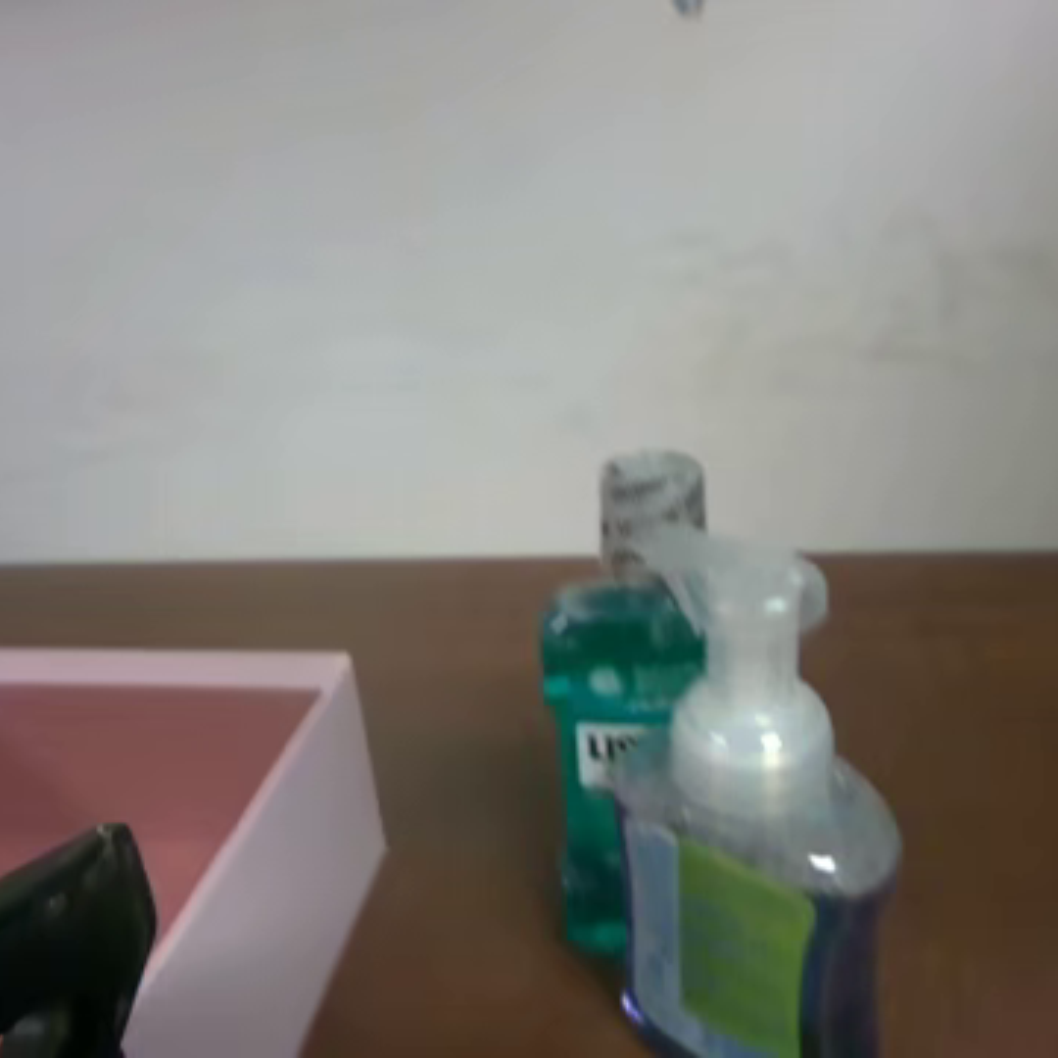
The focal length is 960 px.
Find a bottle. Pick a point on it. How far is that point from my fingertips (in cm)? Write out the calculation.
Where the fingertips would meet: at (603, 876), depth ≈ 9.5 cm
Bottle: at (762, 839), depth ≈ 23.6 cm
Forward = object depth - fingertip depth = 23.6 - 9.5 = 14.1 cm
Right of the fingertips ≈ 3.9 cm
Down from the fingertips ≈ 4.2 cm
Straight-line distance = √(forward² + right² + down²) = √(14.1² + 3.9² + 4.2²) = 15.2 cm
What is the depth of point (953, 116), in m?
0.535
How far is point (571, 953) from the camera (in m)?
0.336
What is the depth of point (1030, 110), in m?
0.530
